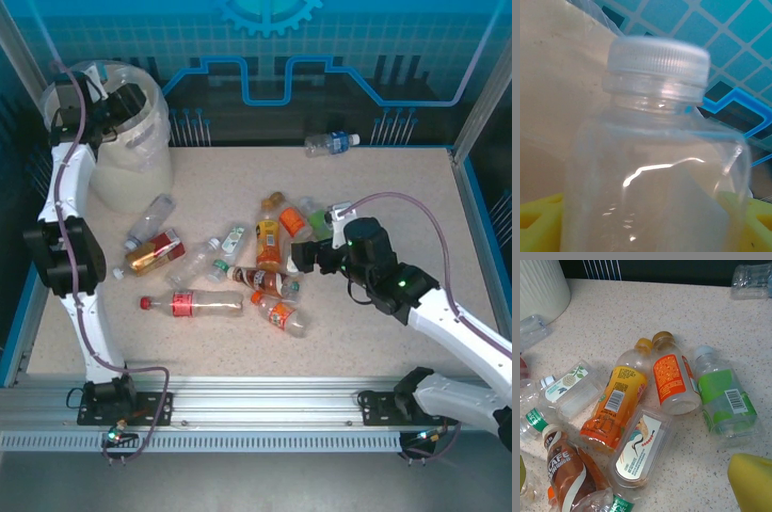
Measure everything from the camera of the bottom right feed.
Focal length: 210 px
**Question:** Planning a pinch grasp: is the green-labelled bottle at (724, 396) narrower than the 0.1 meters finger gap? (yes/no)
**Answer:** Yes.

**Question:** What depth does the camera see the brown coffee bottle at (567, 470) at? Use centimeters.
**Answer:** 23.4 centimeters.

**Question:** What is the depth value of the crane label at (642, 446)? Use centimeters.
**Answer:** 24.8 centimeters.

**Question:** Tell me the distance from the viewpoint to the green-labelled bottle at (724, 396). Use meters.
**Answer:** 0.265 meters.

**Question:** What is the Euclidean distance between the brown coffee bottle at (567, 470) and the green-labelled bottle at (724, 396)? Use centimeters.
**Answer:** 21.5 centimeters.

